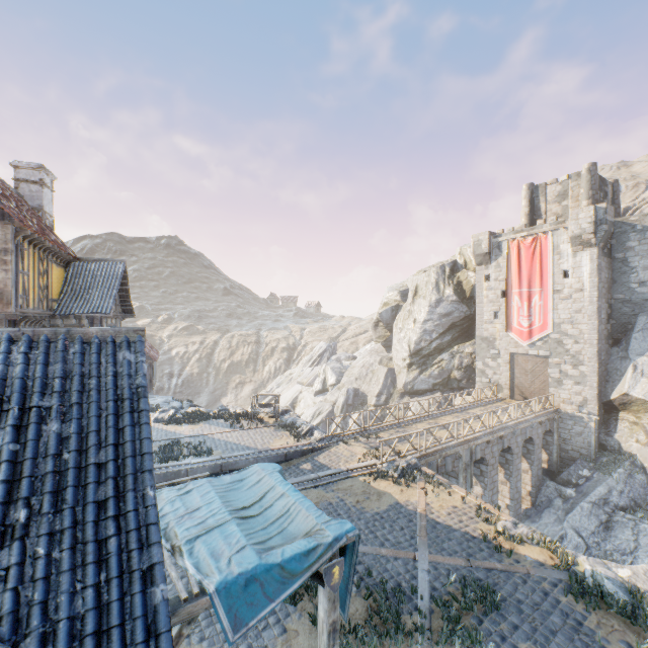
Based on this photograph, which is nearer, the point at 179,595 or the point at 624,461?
the point at 179,595

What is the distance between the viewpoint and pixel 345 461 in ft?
51.6

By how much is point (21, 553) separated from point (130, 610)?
3.77ft

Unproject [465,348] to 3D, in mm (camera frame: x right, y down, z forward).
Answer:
(14113, 2479, 32375)

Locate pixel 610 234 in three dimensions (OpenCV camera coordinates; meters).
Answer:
(20.28, -6.35, 22.97)

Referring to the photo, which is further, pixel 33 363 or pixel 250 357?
pixel 250 357

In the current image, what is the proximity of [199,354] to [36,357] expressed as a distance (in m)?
65.3

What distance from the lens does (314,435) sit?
18.8m

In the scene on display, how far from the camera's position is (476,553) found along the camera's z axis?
9250 millimetres

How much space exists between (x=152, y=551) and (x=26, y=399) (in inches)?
91.6

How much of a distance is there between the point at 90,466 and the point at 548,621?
31.8 ft

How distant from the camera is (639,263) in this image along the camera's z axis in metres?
23.2

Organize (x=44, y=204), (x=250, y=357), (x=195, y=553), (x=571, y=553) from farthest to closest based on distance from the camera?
(x=250, y=357) > (x=44, y=204) > (x=571, y=553) > (x=195, y=553)

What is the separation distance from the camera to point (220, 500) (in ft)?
20.5

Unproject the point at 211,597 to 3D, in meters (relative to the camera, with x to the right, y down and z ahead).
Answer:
(-1.45, 3.52, 4.17)

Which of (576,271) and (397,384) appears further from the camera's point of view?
(397,384)

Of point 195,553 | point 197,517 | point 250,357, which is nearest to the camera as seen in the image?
point 195,553

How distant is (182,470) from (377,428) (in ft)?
35.6

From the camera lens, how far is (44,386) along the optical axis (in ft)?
13.1

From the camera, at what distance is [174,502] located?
617 centimetres

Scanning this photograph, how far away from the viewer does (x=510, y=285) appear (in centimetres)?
2752

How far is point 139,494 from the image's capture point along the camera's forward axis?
3.77 meters

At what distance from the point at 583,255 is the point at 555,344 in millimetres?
6768
